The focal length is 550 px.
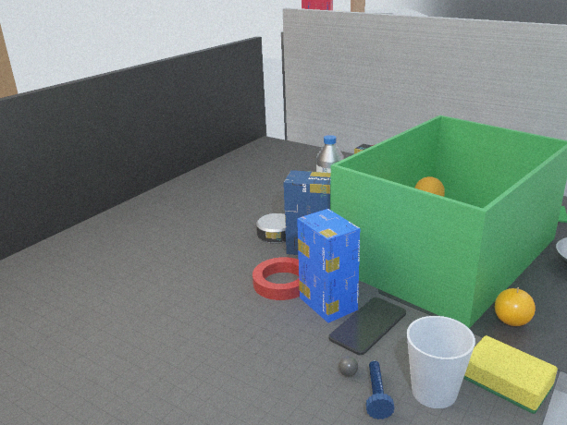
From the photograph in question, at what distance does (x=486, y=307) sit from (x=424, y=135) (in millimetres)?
431

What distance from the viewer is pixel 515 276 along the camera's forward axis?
1035 mm

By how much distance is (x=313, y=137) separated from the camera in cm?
193.7

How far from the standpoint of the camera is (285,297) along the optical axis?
1012 mm

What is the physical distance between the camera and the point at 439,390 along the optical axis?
0.745m

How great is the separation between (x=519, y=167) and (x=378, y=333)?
20.69 inches

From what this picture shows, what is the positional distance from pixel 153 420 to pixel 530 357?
548 mm

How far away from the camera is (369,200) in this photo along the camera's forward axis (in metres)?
0.971

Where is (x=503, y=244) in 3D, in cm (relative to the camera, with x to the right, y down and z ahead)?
(37.5, 5.4, 92.6)

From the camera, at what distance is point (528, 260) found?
1069 millimetres

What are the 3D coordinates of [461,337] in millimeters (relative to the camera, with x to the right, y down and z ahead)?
(252, 178, 775)

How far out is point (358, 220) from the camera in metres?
1.006

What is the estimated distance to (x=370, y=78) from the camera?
5.649 ft

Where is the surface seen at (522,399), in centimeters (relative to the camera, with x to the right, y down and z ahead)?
(33.1, 26.0, 75.3)

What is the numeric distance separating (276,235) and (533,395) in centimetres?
60.8

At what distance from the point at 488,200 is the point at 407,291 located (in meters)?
0.394

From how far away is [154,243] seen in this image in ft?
4.017
